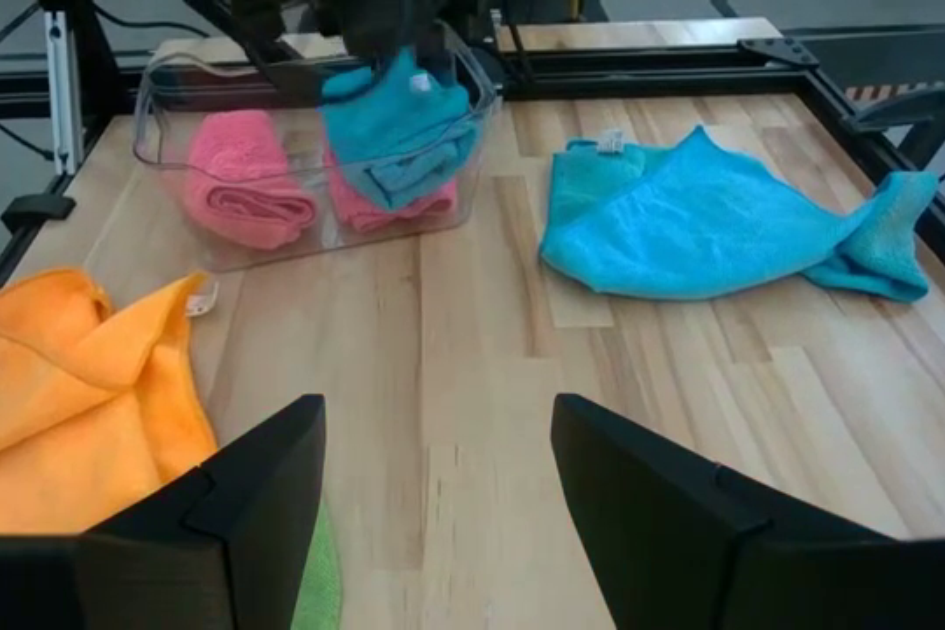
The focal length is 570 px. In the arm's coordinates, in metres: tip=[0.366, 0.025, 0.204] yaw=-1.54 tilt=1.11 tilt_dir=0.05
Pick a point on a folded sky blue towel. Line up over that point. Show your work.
Folded sky blue towel: at (399, 128)
Going straight down, the gripper lands: below the image
Offset right in the image ~ -0.015 m
Offset up in the image ~ 0.333 m
Image right, in the arm's axes = (cos(yaw), sin(yaw)) = (cos(-1.54), sin(-1.54)) = (0.031, -1.000)
Image up, in the arm's axes = (-sin(yaw), cos(yaw)) = (1.000, 0.031)
Move = offset right * image right + offset up * image up = -0.015 * (0.031, -1.000) + 0.333 * (1.000, 0.031) = (0.333, 0.025) m
Target = tip + move = (0.366, 0.025) + (0.333, 0.025) = (0.699, 0.050) m
Length of the move = sqrt(0.333**2 + 0.025**2) = 0.334 m
Lined up to begin with (within 0.02 m)? 0.334 >= 0.02, so no
